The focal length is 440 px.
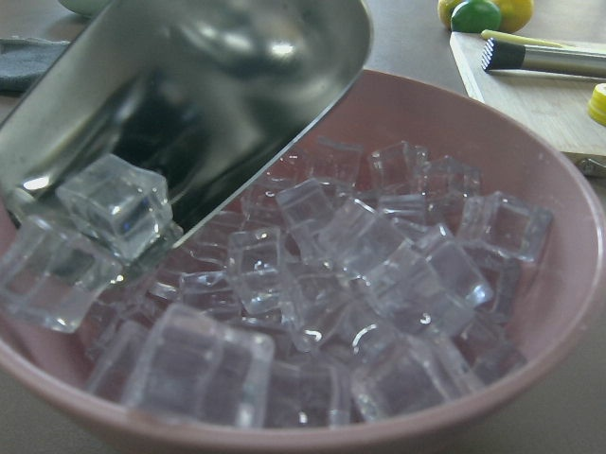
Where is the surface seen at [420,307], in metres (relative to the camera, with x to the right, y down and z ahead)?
(0.037, 0.025, 0.138)

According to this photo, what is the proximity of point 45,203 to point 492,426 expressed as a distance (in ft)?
0.620

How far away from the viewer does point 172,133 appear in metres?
0.173

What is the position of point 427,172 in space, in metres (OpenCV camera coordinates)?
(0.057, -0.026, 0.201)

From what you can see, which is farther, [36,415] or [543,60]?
[543,60]

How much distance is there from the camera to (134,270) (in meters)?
0.157

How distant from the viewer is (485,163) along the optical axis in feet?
0.638

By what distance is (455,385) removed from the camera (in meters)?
0.106

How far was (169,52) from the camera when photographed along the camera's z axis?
0.174 m

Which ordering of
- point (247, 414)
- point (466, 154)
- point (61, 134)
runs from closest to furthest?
point (247, 414) → point (61, 134) → point (466, 154)

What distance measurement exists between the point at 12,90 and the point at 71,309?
0.399m

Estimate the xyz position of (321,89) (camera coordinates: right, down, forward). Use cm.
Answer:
(0.7, -5.8, 18.1)

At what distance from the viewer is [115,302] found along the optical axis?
0.480ft

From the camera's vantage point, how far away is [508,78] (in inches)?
17.72

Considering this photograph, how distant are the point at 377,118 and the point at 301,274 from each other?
0.107 metres

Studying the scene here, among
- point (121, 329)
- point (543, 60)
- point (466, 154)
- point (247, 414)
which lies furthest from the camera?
point (543, 60)

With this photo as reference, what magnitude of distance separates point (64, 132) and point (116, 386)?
0.098 metres

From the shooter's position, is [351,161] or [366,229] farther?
[351,161]

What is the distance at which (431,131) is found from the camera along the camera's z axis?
21.5 cm

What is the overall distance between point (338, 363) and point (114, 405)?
66 millimetres

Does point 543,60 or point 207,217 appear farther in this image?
point 543,60

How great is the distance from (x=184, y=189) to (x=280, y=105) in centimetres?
5.2

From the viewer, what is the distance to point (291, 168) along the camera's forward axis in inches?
9.17
